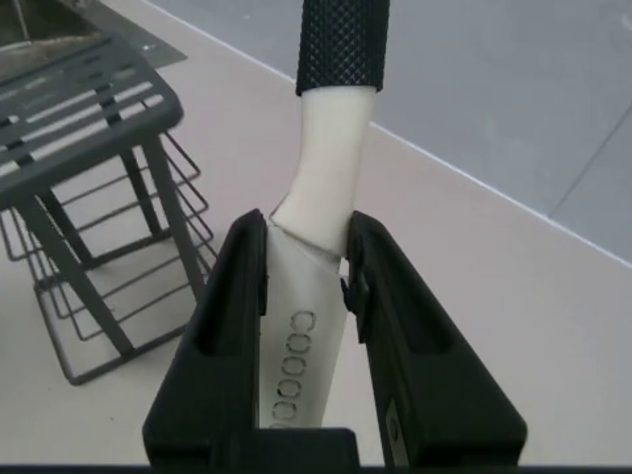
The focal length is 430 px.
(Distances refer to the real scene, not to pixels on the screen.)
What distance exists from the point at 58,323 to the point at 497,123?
1.708 feet

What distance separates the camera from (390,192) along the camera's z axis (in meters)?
0.49

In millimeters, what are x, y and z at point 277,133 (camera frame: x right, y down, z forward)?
(-51, -132, 548)

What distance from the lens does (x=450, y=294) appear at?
16.10 inches

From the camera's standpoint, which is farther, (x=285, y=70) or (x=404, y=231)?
(x=285, y=70)

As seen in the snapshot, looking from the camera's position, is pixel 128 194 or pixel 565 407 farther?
pixel 128 194

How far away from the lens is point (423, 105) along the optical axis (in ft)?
1.91

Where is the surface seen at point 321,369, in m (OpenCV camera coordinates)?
(0.001, 0.039, 0.127)

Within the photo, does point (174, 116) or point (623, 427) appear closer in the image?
point (174, 116)

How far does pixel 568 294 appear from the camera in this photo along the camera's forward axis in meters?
0.42

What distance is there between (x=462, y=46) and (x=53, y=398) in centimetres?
55.1

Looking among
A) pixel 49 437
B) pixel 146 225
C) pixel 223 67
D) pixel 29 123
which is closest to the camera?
pixel 29 123

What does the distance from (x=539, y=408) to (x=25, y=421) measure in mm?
389

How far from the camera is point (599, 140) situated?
46.9cm

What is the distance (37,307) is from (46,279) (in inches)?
1.09

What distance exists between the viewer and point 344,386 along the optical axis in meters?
0.34

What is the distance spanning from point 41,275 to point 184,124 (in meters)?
0.26

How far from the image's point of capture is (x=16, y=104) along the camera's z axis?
0.706 ft

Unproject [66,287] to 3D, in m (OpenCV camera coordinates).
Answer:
(-0.228, 0.046, 0.372)

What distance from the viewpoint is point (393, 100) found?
24.16 inches

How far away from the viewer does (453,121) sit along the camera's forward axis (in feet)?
1.87

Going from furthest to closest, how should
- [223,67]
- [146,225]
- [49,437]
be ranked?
[223,67], [146,225], [49,437]

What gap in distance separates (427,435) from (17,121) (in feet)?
0.82
